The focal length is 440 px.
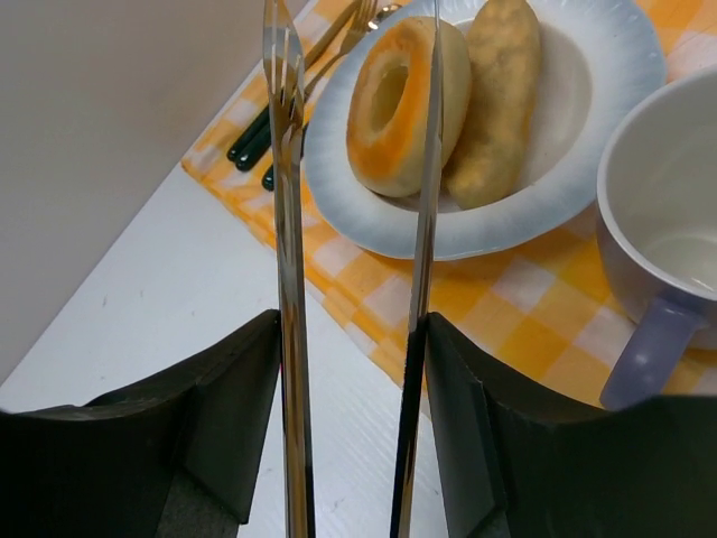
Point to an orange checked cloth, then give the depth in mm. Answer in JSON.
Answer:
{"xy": [527, 291], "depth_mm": 234}

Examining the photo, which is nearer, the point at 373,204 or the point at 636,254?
the point at 636,254

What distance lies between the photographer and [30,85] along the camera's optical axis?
1.093ft

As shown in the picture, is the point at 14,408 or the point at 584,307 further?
the point at 14,408

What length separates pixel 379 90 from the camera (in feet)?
0.85

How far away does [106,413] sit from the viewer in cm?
6.3

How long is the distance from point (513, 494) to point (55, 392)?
44.8cm

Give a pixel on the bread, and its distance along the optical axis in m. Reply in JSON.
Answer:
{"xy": [494, 101], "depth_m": 0.242}

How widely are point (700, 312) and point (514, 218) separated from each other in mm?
102

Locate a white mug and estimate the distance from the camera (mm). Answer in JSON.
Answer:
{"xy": [671, 224], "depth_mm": 200}

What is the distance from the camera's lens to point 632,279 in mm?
144

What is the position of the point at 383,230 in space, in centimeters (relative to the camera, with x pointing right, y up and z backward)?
(0.9, 2.0, -24.8)

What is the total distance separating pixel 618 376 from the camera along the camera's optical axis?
137 millimetres

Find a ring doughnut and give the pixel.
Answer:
(392,95)

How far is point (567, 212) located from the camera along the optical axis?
8.09 inches

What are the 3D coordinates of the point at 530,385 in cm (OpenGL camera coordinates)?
(3.2, -2.4, -8.6)

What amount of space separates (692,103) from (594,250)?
0.309ft

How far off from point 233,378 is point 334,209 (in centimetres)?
18.2

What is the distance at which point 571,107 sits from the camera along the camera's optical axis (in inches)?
9.71

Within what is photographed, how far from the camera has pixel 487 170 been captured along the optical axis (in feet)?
0.78

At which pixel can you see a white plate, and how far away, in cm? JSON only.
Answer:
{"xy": [584, 167], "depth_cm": 21.3}

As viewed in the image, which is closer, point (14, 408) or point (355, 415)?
point (355, 415)
